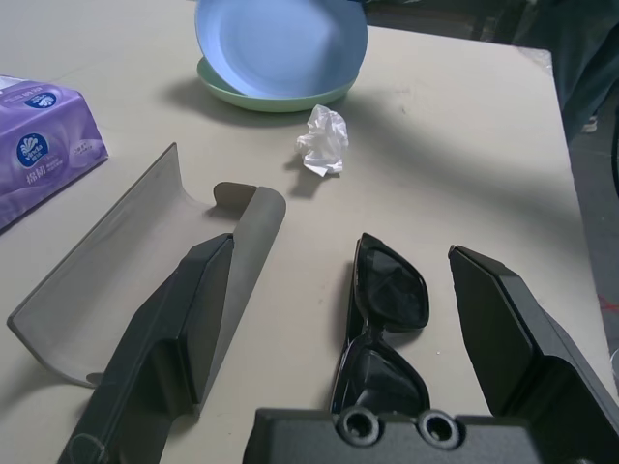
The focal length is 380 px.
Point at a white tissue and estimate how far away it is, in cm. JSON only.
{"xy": [323, 147], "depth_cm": 34.3}
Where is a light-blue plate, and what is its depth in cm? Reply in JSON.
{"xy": [274, 48], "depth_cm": 45.1}
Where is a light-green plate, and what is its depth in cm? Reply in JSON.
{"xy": [220, 89], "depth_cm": 41.6}
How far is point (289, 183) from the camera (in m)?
0.343
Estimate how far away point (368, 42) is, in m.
0.602
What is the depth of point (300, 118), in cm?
42.5
